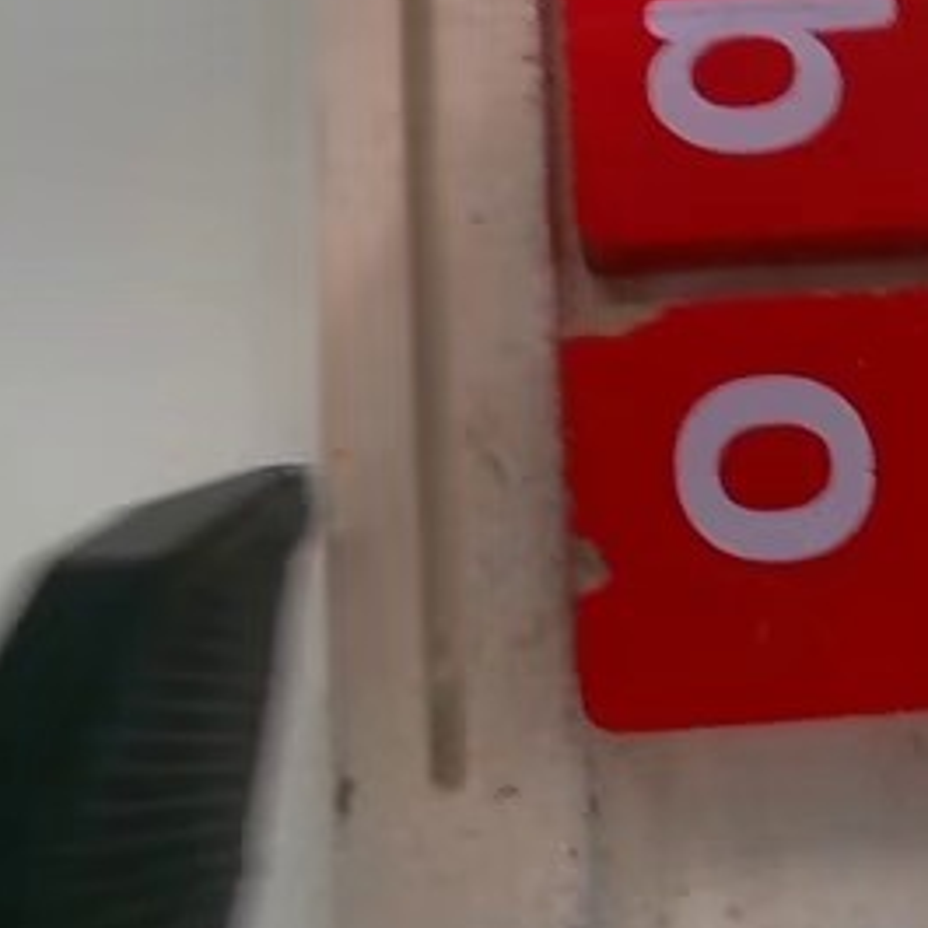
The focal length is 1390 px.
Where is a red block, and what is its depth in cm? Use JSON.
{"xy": [772, 453], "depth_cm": 9.5}
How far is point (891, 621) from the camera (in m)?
0.093
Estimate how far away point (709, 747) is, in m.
0.098
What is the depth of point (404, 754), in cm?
9.6
